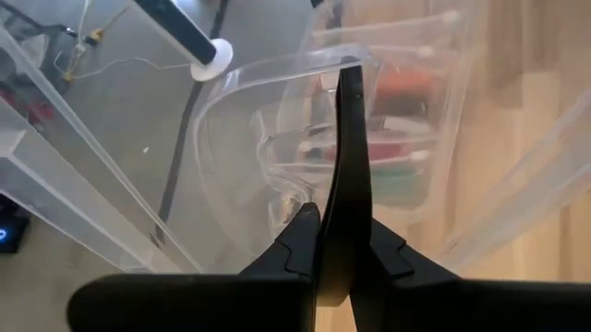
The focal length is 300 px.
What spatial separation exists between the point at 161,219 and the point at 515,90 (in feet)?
4.95

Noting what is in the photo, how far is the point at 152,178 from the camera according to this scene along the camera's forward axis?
62.63 inches

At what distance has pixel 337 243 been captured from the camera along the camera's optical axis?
80mm

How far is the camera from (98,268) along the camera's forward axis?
154.1 cm

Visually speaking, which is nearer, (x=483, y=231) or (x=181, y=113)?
(x=483, y=231)

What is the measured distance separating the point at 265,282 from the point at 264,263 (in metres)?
0.03

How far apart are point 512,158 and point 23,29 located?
11.871 feet

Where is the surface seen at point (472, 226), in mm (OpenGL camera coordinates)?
(222, -73, -378)

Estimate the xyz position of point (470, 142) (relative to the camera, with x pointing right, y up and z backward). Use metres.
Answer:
(0.236, 0.036, -0.406)

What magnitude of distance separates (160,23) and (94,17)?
1.57 metres

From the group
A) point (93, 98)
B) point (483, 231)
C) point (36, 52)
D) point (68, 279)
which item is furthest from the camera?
point (36, 52)

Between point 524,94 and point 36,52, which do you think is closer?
point 524,94

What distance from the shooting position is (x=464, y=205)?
0.39 meters

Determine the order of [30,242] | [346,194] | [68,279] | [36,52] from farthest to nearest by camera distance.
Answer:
1. [36,52]
2. [30,242]
3. [68,279]
4. [346,194]

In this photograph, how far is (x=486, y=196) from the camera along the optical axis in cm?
38.1

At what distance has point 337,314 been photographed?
1.329ft

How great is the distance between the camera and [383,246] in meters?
0.07

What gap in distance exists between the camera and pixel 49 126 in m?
2.15

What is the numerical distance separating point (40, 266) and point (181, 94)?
1.29 metres

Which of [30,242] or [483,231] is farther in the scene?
[30,242]

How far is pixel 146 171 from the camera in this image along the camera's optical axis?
1628 mm

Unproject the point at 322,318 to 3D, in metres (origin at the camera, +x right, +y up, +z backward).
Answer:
(0.034, -0.207, -0.410)

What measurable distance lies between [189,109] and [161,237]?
2.312 feet
